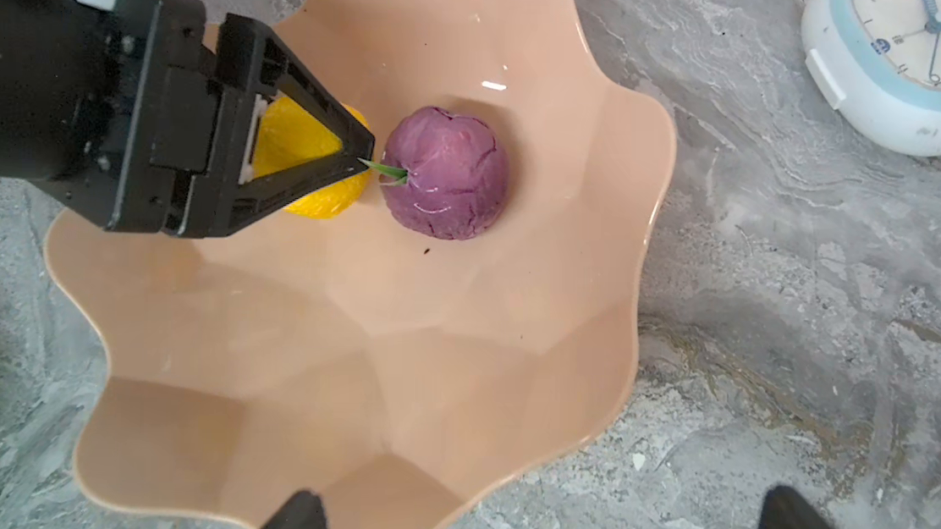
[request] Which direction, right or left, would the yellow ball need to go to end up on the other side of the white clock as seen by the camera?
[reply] right
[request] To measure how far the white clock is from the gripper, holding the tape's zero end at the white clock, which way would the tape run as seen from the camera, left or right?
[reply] left
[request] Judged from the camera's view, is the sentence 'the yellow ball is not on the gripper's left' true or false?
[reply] false
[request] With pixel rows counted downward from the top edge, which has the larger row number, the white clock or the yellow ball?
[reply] the yellow ball
